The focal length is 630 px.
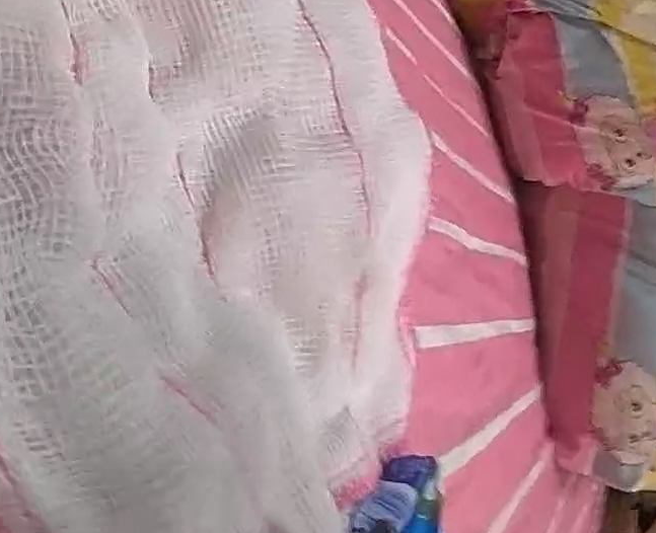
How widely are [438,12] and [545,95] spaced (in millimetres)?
139

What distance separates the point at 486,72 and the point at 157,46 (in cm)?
61.0

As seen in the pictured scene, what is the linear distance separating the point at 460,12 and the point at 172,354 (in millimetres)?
684

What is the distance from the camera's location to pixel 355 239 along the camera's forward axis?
0.182 meters

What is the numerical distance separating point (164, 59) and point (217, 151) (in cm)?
2.8

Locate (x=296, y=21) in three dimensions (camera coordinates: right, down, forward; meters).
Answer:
(-0.006, -0.072, 0.174)

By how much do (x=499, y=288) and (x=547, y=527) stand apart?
231mm

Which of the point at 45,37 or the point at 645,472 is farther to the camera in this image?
the point at 645,472

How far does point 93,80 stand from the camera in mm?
119

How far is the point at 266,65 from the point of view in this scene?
166 millimetres

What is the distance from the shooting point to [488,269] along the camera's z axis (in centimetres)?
49.3

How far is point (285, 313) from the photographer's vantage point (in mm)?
164

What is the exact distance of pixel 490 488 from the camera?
37.9cm

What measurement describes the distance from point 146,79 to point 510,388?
1.348 feet

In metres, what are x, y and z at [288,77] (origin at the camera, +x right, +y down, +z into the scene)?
(-0.009, -0.053, 0.170)

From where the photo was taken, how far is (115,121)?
4.91 inches

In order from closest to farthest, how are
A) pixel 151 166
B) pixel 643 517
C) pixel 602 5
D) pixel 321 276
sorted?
pixel 151 166, pixel 321 276, pixel 602 5, pixel 643 517

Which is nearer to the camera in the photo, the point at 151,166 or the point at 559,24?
the point at 151,166

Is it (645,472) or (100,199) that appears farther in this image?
(645,472)

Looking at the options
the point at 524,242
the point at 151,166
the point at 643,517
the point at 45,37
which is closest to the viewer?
the point at 45,37

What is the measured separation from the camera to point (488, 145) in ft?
2.069

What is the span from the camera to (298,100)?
0.172 metres

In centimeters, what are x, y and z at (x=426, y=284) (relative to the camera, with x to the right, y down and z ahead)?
(5.4, 0.9, 33.9)
